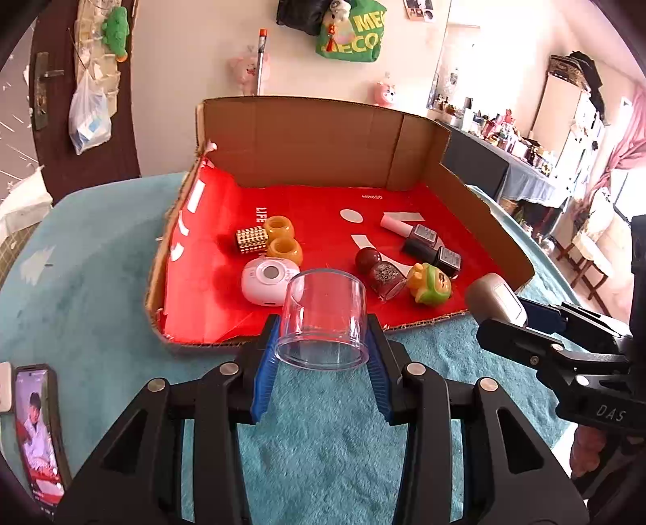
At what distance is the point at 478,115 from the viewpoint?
4.234 feet

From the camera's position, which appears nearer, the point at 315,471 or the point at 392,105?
the point at 315,471

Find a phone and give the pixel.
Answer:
(36,428)

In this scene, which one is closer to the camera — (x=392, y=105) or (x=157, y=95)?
(x=157, y=95)

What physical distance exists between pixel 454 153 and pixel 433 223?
1.254m

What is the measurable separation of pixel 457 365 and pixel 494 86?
2.138 m

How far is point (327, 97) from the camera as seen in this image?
116.1cm

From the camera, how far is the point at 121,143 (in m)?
0.851

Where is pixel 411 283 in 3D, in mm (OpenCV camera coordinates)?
(86, 24, 227)

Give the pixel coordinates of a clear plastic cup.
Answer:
[323, 321]

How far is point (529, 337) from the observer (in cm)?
9.0

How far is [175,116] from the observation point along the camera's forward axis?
1003 millimetres

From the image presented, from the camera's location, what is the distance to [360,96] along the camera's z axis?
1.189m

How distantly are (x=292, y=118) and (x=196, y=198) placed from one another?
6.36 inches

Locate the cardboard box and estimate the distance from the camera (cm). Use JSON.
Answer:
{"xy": [315, 133], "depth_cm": 31.4}

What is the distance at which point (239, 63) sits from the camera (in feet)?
2.886

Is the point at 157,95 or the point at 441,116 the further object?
the point at 441,116

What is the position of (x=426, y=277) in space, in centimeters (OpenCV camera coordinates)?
(9.9, 1.8, 21.8)

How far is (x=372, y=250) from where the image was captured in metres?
0.244

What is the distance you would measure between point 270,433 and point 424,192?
402 mm
